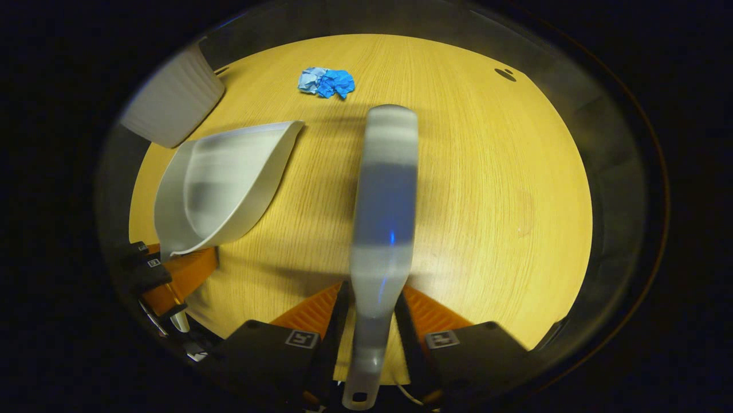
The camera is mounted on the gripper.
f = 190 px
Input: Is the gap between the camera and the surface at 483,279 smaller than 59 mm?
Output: no
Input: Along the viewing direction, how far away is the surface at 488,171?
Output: About 145 mm from the camera.
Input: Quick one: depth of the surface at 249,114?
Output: About 165 mm.
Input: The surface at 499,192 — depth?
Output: Roughly 143 mm.
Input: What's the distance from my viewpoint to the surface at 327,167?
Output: The surface at 327,167 sits about 155 mm away.
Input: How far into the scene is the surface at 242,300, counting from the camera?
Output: About 143 mm.
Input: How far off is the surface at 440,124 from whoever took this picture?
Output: Roughly 153 mm.
